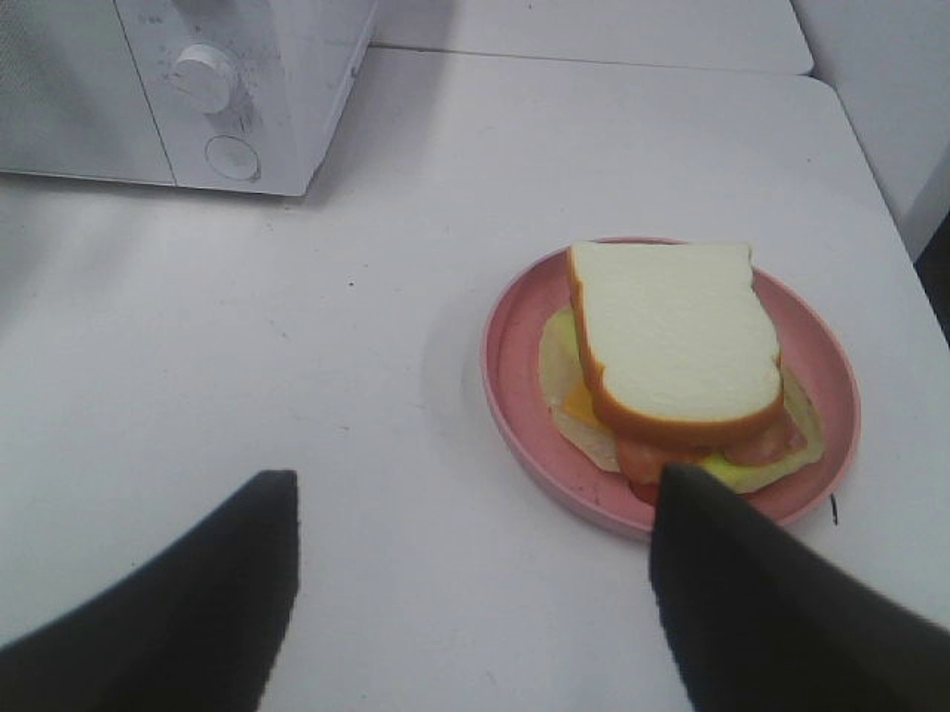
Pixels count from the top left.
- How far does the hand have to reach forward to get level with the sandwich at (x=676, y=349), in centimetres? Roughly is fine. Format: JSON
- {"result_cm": 26}
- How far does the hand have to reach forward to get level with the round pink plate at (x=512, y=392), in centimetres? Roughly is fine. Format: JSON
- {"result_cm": 29}
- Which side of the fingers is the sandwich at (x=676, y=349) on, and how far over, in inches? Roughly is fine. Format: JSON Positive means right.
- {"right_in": 4}
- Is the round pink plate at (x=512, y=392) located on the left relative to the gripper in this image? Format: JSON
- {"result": false}
